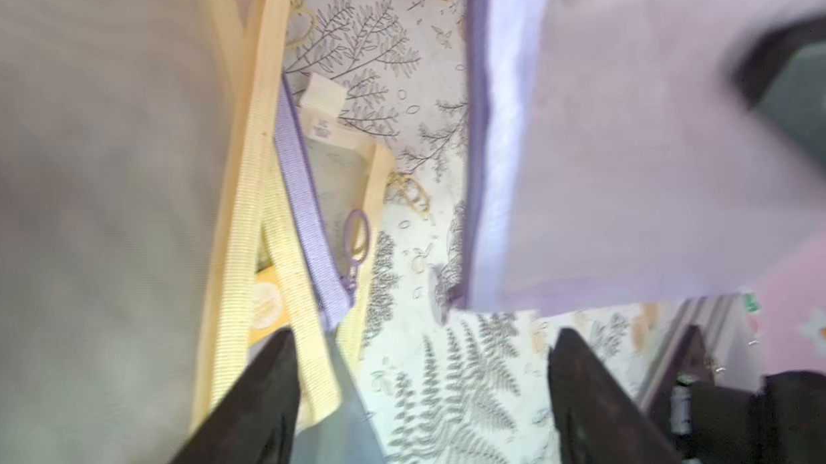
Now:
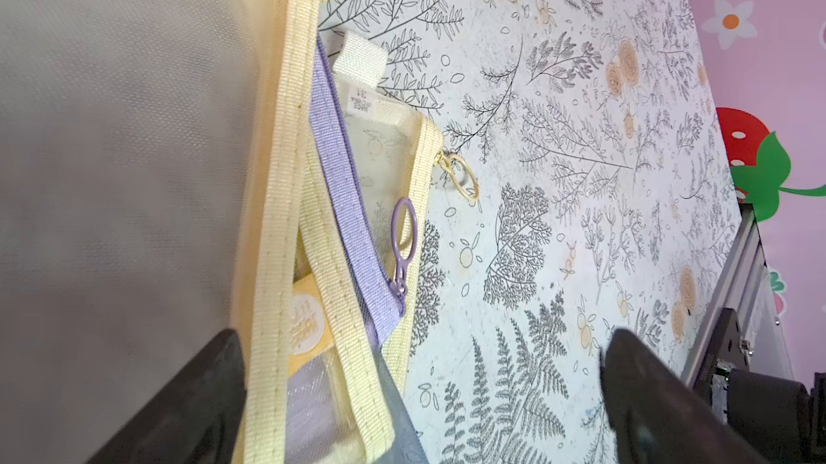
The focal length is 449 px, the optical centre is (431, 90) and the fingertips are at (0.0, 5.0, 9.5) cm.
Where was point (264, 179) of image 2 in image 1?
[234, 191]
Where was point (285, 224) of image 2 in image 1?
[250, 227]
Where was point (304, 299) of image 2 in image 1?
[265, 286]
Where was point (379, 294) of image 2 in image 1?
[331, 286]
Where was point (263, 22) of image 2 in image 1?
[238, 69]
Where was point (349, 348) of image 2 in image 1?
[302, 326]
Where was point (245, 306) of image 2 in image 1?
[216, 288]
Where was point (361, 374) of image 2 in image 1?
[312, 348]
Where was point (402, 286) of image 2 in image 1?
[353, 282]
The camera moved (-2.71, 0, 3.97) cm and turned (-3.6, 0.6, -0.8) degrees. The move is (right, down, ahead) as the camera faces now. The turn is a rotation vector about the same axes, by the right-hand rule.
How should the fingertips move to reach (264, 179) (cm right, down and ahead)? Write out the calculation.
In image 1: (234, 191)
Lens distortion: small
Without the rotation = (234, 191) rotated by (3.6, -0.6, 0.8) degrees = (230, 159)
Shift in x = 230 - 264 = -34 px
Pixels from centre = 230 - 431 = -201 px
Depth = (focal length * move right - pixels from centre * move ahead) / shift = (449 * (-2.71) - (-201) * 3.97) / (-34) = (-1216.79 - (-797.97)) / (-34) = -418.82 / (-34) = 12.3 cm
Right of the camera: about -4.6 cm
Down from the camera: about 2.3 cm
Offset = (right, down, depth) - fingertips = (-4.6, 2.3, 12.3) - (0.0, 5.0, 9.5) = (-4.6, -2.7, 2.8) cm
Between the fingers? no
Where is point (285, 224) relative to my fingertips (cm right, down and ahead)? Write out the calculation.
In image 1: (250, 227)
Lens distortion: small
Without the rotation = (250, 227) rotated by (3.6, -0.6, 0.8) degrees = (246, 195)
Shift in x = 246 - 285 = -39 px
Pixels from centre = 246 - 431 = -185 px
Depth = (focal length * move right - pixels from centre * move ahead) / shift = (449 * (-2.71) - (-185) * 3.97) / (-39) = (-1216.79 - (-734.45)) / (-39) = -482.34 / (-39) = 12.4 cm
Right of the camera: about -4.0 cm
Down from the camera: about 3.5 cm
Offset = (right, down, depth) - fingertips = (-4.0, 3.5, 12.4) - (0.0, 5.0, 9.5) = (-4.0, -1.5, 2.9) cm
Between the fingers? no
